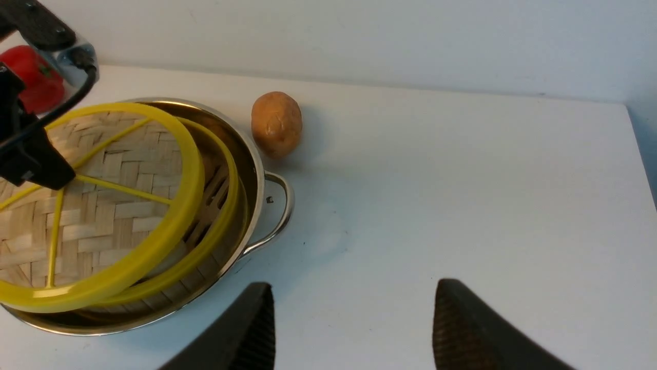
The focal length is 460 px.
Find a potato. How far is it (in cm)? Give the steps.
Pixel: (277, 125)
Opposite edges: (276, 91), (276, 158)
Apparent span = 158 - 91 = 67 px
Real span ~ 8.2 cm
Distance = focal length * real span / apparent span = 460 * 8.2 / 67 = 56.3 cm
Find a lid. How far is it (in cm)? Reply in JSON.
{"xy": [90, 234], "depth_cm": 38.5}
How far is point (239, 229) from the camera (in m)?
0.46
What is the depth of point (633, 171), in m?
0.56
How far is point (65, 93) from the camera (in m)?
0.64
